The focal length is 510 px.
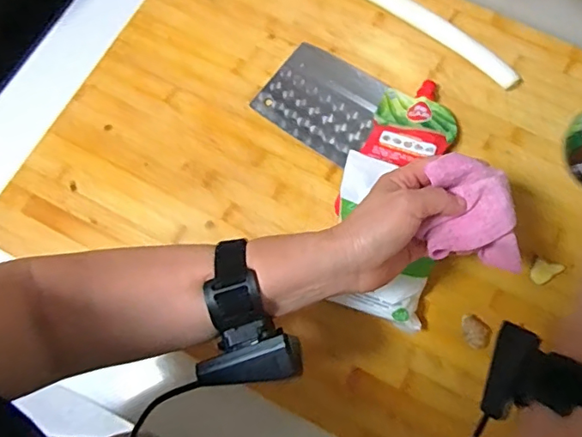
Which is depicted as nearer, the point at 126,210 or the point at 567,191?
the point at 567,191

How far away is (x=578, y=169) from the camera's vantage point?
0.404m

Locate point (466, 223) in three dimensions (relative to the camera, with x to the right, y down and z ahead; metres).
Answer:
(0.141, 0.004, 0.387)

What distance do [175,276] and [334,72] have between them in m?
0.335

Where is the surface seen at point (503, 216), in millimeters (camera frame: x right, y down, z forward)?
(168, -1, 375)

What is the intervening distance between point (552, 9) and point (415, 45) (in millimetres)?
166

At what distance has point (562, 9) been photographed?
0.517 m

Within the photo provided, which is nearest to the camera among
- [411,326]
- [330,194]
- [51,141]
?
[411,326]

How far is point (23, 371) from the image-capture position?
0.370 metres

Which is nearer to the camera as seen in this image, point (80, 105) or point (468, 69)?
point (468, 69)

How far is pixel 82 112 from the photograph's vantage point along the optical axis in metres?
0.634

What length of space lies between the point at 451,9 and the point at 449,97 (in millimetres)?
125

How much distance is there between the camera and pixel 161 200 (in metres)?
0.594

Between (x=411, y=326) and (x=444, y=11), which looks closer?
(x=411, y=326)

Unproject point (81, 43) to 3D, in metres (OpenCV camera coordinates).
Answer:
(-0.288, -0.253, 0.771)

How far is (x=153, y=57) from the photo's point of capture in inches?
24.97

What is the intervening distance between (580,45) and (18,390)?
0.628 meters

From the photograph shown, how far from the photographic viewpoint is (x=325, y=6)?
0.615 meters

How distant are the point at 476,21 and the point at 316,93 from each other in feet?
0.727

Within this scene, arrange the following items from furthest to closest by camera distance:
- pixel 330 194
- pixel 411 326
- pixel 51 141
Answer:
pixel 51 141
pixel 330 194
pixel 411 326

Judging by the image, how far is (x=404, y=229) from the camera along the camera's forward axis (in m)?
0.361

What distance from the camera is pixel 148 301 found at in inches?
14.30

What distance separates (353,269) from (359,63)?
322 millimetres
